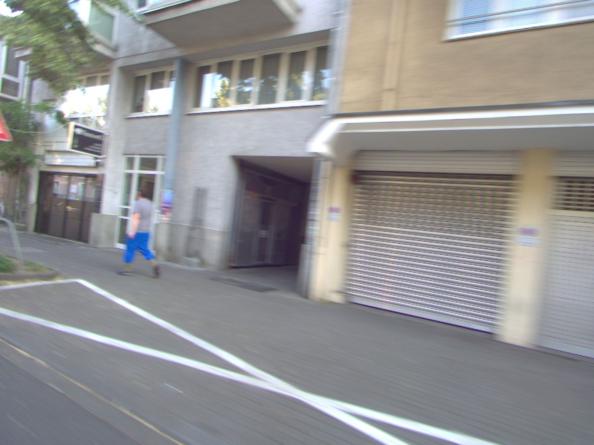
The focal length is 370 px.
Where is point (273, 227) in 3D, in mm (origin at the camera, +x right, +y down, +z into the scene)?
(-745, 165, 11424)

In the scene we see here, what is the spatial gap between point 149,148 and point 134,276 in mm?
4839

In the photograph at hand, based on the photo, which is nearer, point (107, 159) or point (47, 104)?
point (107, 159)

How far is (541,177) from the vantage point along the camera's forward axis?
5.81 m

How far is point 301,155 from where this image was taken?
8.42 metres

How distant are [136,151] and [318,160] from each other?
6561 millimetres

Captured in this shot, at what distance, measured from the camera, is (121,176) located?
11.6m

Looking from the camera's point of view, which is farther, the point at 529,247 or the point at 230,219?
the point at 230,219

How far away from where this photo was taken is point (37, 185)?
1320 centimetres

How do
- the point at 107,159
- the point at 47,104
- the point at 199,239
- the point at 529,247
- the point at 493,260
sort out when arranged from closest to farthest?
the point at 529,247 < the point at 493,260 < the point at 199,239 < the point at 107,159 < the point at 47,104

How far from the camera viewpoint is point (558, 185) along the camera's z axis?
19.7ft

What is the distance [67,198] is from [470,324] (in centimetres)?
1256

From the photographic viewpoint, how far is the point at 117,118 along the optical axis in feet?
37.1

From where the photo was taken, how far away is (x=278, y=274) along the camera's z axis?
10132 millimetres

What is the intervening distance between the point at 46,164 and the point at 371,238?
12034mm

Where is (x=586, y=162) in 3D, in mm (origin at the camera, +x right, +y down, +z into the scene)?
(4353, -863, 5697)

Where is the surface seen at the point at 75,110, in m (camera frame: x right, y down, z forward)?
(-7.80, -3.79, 12.72)

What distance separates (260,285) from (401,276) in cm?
306

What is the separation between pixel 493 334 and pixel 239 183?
22.0ft

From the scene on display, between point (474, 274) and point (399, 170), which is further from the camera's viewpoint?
point (399, 170)

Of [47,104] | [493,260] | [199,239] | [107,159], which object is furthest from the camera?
[47,104]

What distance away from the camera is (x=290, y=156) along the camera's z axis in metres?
8.61

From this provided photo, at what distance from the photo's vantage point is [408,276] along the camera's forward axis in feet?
23.1
